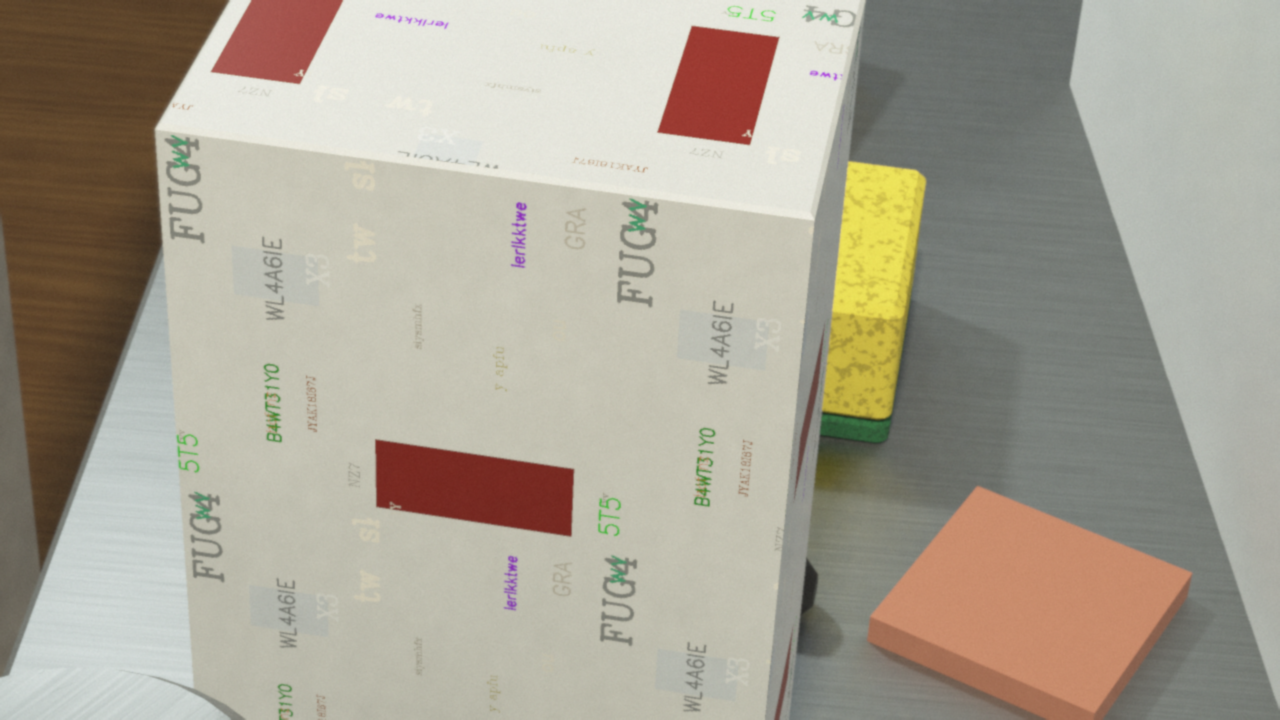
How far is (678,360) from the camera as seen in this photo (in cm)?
44.3

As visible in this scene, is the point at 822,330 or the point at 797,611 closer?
the point at 822,330

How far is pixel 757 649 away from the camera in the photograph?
0.476 meters

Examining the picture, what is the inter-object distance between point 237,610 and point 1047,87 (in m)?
0.360

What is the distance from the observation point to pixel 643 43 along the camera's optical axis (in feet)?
1.506

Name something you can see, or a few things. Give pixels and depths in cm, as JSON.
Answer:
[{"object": "tile", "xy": [1030, 608], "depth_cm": 60.3}]

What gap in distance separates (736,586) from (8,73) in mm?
1917

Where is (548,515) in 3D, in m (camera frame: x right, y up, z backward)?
(-0.015, -0.025, -0.467)

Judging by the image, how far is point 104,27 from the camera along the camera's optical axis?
2356 mm

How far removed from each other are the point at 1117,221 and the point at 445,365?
1.046 ft

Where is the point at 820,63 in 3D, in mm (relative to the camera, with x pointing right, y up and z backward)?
(29, 47, -457)

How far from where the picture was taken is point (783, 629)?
504mm

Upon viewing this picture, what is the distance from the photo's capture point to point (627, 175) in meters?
0.429

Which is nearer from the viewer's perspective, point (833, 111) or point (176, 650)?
point (833, 111)

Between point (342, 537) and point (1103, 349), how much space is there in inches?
10.50

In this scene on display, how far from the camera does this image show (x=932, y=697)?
0.591 m

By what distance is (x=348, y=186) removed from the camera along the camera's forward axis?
434 mm

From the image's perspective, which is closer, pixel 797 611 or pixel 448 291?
pixel 448 291
